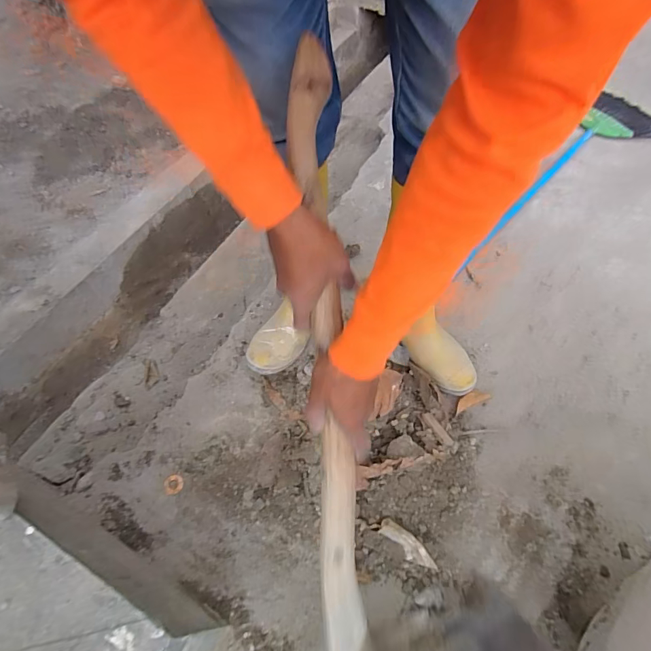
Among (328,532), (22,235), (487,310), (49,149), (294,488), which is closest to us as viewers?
(328,532)

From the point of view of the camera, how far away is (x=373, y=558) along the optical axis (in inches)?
25.43

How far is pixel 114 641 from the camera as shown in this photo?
1.379 feet

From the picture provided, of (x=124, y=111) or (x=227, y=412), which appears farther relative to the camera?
(x=124, y=111)

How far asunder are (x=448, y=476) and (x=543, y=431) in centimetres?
20.0

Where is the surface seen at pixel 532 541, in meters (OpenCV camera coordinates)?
(0.329, 0.344, 0.649)

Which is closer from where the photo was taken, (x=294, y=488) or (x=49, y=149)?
(x=294, y=488)

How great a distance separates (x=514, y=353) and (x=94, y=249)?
1069 millimetres

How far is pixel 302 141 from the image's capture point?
1.482ft

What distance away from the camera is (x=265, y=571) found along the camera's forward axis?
65.4 centimetres

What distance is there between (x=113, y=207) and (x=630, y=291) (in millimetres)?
1338

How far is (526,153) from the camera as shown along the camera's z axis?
29.7 cm

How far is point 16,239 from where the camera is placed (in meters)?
1.180

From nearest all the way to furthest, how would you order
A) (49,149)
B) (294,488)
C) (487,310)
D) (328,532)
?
(328,532)
(294,488)
(487,310)
(49,149)

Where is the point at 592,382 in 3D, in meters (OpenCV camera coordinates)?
(0.508, 0.109, 0.774)

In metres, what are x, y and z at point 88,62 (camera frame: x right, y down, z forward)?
(-0.834, -0.929, 1.539)

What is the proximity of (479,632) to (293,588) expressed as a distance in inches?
10.68

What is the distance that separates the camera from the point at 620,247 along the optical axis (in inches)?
36.99

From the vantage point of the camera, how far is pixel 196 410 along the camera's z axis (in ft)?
2.641

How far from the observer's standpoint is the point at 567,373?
0.786m

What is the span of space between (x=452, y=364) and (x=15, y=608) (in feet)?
2.238

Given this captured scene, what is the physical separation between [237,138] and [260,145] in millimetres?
21

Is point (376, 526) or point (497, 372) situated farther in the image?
point (497, 372)
